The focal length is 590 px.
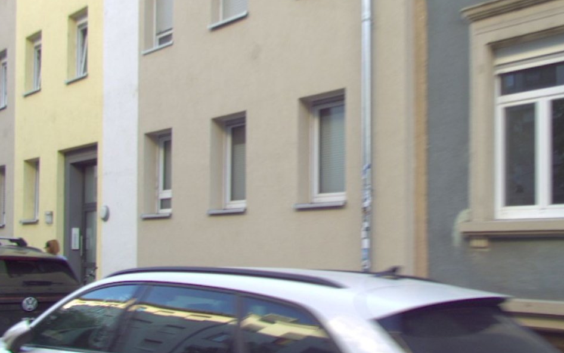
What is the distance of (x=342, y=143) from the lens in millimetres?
7902

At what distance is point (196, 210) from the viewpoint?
9.26 meters

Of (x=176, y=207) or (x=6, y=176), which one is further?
(x=6, y=176)

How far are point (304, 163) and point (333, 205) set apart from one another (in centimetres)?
81

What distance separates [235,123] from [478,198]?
4215mm

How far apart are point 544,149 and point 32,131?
1114 centimetres

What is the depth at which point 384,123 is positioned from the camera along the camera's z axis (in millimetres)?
6949

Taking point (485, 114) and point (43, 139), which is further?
point (43, 139)

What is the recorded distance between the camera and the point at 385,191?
688 centimetres

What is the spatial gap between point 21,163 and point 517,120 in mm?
11276

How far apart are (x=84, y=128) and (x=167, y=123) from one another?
2.74 meters

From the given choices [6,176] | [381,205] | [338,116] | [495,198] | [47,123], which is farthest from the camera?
[6,176]

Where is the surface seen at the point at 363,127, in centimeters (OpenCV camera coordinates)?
(98, -57, 716)

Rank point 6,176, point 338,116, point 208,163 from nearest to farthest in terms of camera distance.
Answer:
1. point 338,116
2. point 208,163
3. point 6,176

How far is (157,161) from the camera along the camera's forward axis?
10.5 metres

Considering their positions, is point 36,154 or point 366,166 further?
point 36,154

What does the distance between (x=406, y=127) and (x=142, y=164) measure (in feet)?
17.5

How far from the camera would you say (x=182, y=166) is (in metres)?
9.61

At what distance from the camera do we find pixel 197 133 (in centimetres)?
941

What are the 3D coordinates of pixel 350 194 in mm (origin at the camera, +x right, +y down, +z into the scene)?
(881, 222, 7631)

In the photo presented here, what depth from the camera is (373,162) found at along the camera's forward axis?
6.90 meters

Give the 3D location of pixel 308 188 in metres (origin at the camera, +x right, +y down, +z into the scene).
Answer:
(0.36, 0.16, 7.91)

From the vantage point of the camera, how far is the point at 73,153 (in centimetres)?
1253
